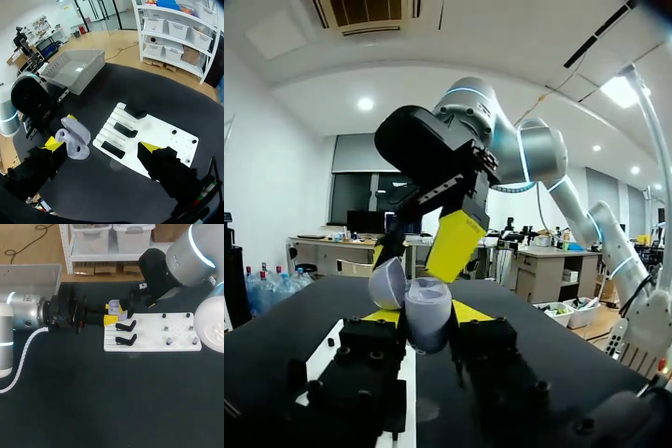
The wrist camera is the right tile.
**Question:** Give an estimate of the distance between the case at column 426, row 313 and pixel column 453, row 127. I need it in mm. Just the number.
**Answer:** 179

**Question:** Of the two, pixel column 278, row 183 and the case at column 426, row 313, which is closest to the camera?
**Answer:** case at column 426, row 313

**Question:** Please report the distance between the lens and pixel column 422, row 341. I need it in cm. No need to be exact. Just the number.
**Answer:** 9

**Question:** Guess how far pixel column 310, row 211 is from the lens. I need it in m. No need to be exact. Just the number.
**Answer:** 2.57

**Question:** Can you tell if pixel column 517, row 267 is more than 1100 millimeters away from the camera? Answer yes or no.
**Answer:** Yes.

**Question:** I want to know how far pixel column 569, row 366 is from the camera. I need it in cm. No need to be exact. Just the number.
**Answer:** 21

